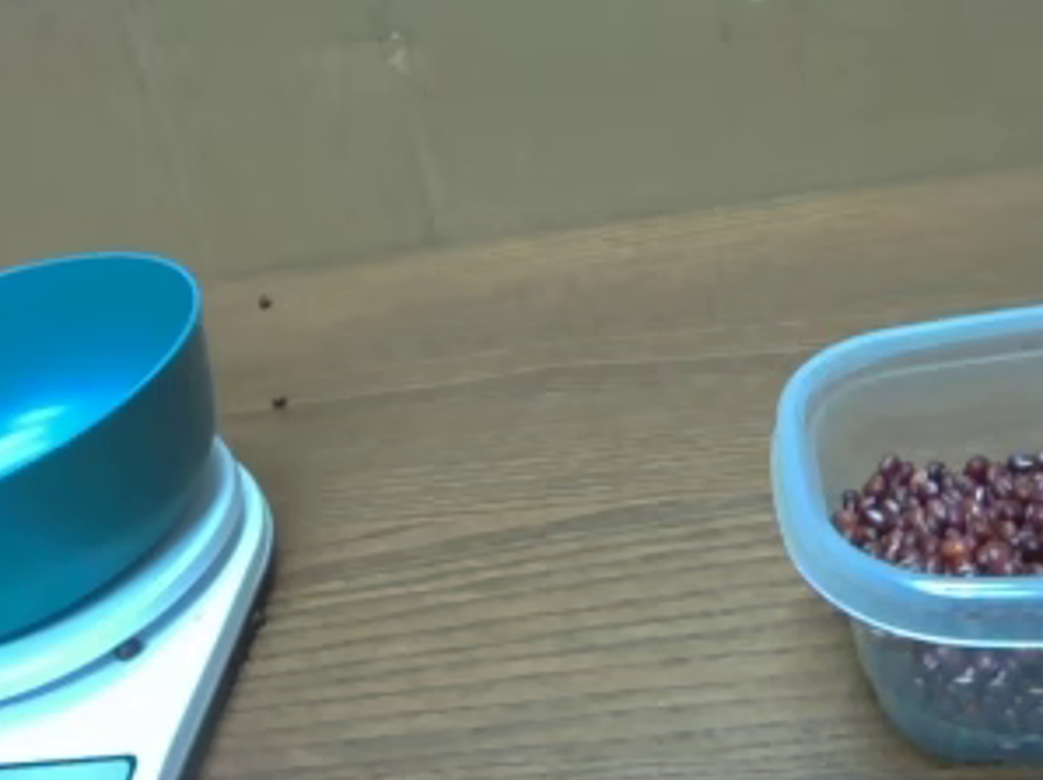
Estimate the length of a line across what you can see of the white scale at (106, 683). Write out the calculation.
Real size ≈ 6.7 cm
Edge pixels: (5, 643), (204, 729)
Size in pixels = √((204 - 5)² + (729 - 643)²) = 217 px
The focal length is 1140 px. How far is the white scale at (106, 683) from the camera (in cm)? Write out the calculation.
Depth = focal length × real size / size in pixels = 1140 × 6.7 / 217 = 35.2 cm
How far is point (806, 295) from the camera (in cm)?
51.1
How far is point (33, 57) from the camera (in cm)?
62.8
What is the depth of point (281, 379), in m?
0.543
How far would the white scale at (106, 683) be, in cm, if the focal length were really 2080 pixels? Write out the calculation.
Depth = focal length × real size / size in pixels = 2080 × 6.7 / 217 = 64.2 cm
